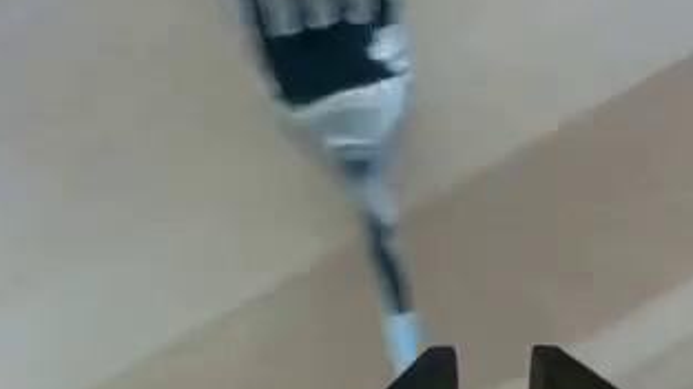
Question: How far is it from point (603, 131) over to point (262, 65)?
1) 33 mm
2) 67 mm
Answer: 2) 67 mm

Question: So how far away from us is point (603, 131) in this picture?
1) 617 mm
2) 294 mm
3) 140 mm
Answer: 3) 140 mm

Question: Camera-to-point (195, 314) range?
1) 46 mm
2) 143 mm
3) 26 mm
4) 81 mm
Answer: 2) 143 mm

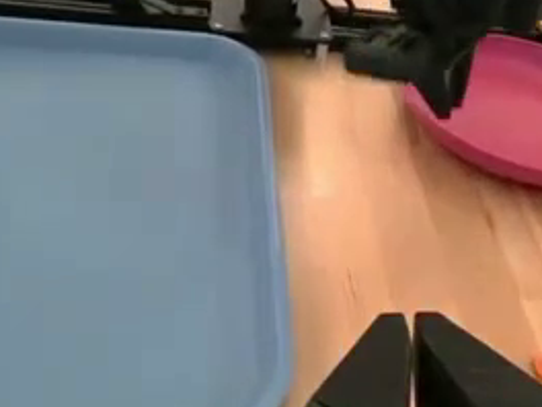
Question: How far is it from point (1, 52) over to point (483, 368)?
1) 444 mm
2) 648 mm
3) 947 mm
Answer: 2) 648 mm

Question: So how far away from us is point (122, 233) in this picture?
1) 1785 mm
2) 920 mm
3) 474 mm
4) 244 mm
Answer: 3) 474 mm

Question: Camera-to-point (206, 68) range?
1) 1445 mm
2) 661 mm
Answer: 2) 661 mm

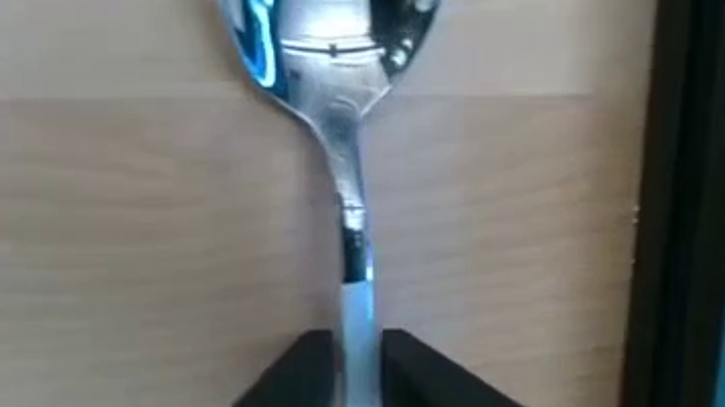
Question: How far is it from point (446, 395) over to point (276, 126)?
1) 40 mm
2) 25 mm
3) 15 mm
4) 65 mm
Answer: 1) 40 mm

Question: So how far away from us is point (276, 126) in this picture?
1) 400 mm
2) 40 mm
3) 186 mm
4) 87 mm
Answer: 4) 87 mm

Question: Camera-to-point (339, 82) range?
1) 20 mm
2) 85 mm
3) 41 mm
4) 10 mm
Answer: 2) 85 mm

